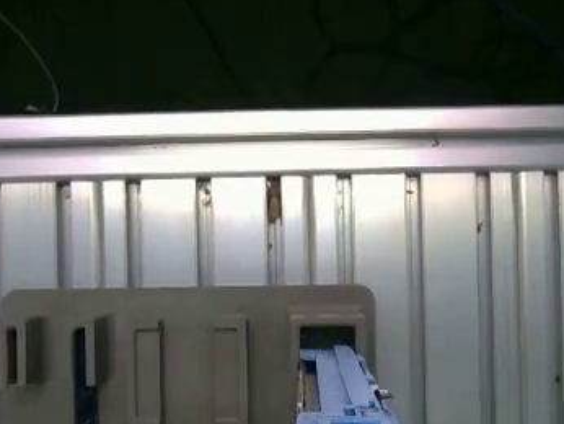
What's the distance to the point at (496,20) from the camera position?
1210mm
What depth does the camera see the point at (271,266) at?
370mm
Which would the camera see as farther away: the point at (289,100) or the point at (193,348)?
the point at (289,100)
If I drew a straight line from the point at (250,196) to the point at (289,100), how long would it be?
865mm
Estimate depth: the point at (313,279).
366mm
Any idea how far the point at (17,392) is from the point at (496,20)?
1110mm
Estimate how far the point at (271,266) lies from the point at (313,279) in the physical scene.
25mm
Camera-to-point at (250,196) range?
371mm
